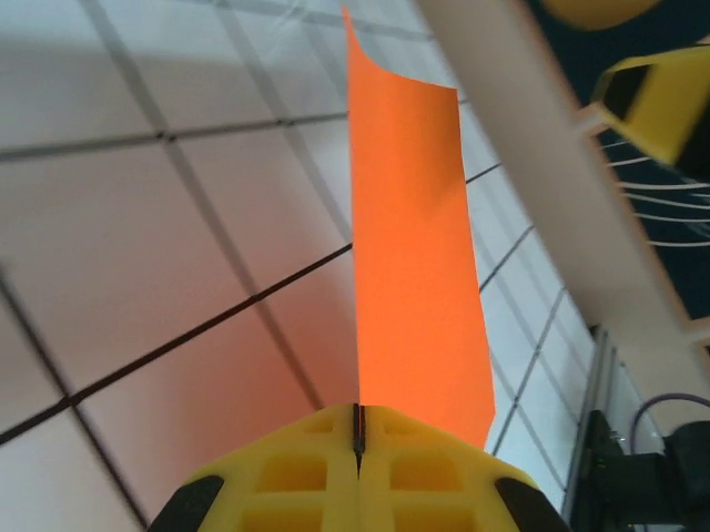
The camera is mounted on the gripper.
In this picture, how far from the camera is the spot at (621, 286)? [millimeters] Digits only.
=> 672
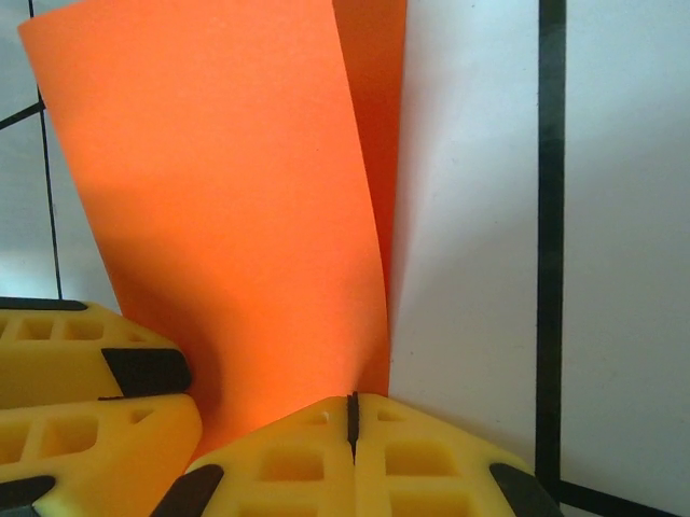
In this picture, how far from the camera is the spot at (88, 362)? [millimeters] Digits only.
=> 115
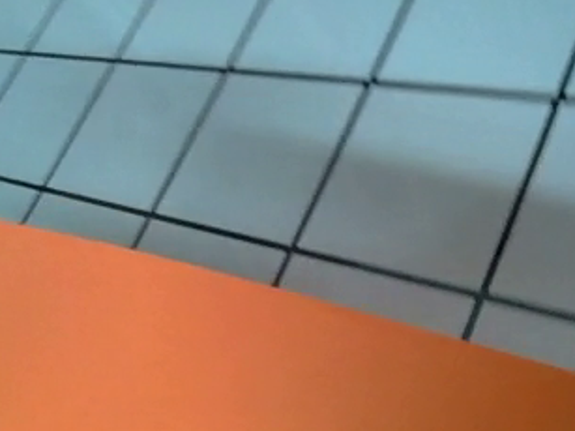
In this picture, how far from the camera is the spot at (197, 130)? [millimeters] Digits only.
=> 439
